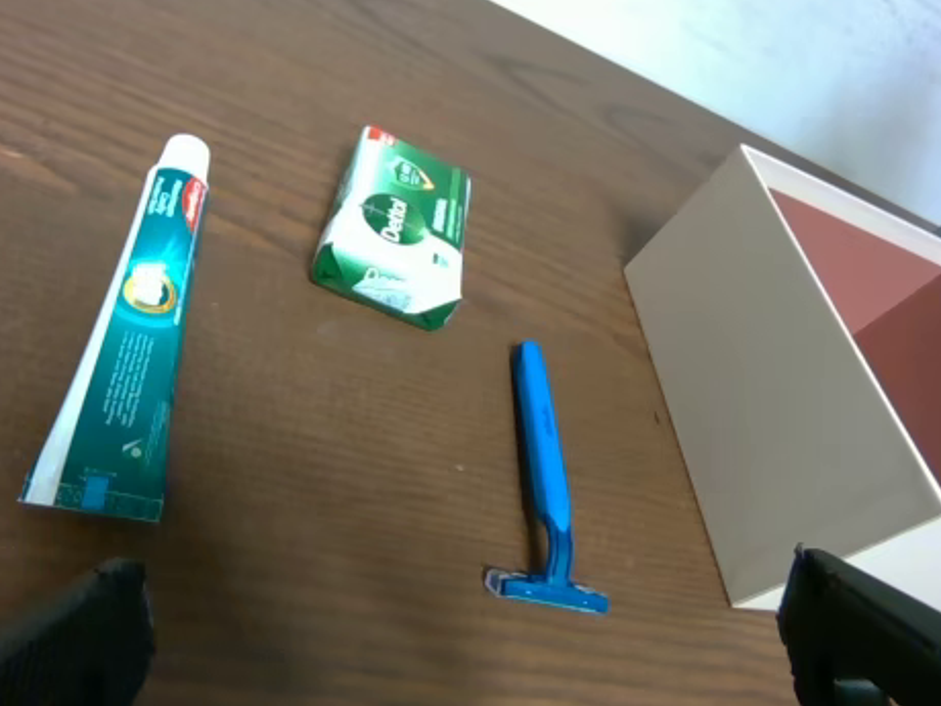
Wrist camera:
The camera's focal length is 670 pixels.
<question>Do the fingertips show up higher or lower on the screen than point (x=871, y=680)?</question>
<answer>higher</answer>
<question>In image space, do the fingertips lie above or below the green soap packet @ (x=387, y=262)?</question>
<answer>below</answer>
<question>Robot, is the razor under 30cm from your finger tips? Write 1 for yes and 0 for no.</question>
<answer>1</answer>
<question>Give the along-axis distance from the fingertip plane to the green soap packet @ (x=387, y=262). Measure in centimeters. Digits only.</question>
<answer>17.2</answer>
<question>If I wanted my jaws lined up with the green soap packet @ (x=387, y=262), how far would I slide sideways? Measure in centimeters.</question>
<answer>2.5 to the left</answer>
